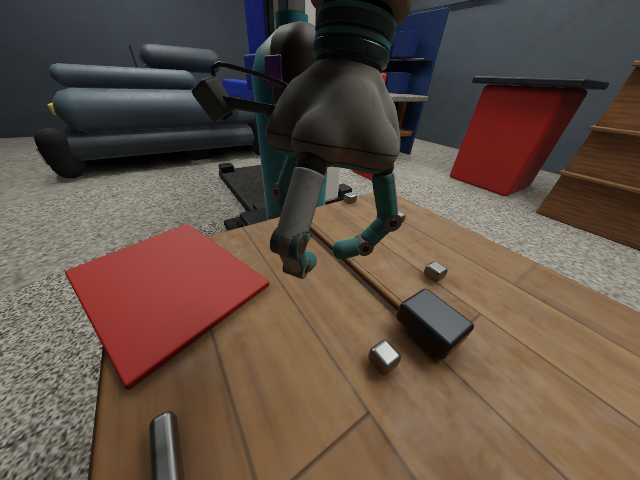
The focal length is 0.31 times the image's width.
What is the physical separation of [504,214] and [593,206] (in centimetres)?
66.6

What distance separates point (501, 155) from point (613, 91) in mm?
2085

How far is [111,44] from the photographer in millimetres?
4114

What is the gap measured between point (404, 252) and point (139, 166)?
3.92 meters

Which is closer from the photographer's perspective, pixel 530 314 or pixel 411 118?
pixel 530 314

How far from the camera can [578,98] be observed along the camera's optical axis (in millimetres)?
2412

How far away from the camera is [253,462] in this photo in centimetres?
24.2

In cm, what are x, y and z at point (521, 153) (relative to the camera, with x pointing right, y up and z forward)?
(230.4, 98.9, 256.7)

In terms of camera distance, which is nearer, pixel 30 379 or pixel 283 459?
pixel 283 459

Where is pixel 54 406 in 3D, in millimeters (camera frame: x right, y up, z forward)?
(-1068, -670, 903)

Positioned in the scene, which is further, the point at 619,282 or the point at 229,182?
the point at 229,182

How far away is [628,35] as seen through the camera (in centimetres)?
285.2

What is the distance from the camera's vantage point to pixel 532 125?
242.6cm

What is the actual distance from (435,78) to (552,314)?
19.947 feet

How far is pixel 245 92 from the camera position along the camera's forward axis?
256.8 cm

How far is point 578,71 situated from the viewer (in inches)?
128.14

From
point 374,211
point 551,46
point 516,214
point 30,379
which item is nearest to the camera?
point 374,211

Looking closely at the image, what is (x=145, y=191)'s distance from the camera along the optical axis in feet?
8.26

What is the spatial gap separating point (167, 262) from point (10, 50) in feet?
20.96

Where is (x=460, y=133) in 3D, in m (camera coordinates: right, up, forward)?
(2.974, 2.254, 4.752)

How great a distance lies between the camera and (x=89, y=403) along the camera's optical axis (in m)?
0.92

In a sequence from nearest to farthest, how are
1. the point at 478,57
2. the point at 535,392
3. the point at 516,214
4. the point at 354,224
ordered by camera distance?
the point at 535,392
the point at 354,224
the point at 516,214
the point at 478,57

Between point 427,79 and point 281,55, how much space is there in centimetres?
388.5
